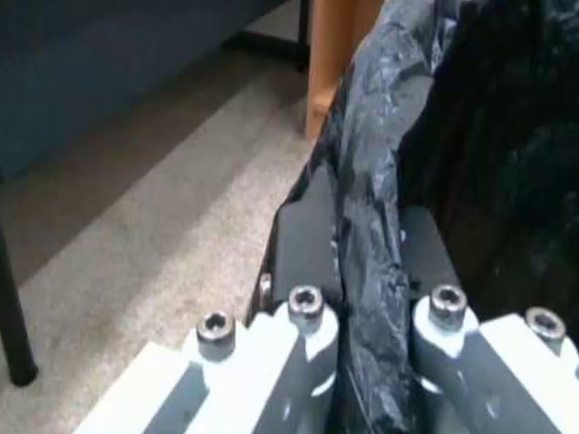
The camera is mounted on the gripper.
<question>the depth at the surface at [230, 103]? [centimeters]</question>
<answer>106.8 cm</answer>
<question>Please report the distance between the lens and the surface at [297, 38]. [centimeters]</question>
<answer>131.1 cm</answer>
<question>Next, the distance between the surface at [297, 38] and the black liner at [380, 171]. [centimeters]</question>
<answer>126.5 cm</answer>
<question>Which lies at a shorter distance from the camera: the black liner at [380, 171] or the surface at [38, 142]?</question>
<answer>the black liner at [380, 171]</answer>
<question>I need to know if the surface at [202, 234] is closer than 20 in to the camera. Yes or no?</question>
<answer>no</answer>
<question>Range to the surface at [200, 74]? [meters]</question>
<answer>1.183 m</answer>
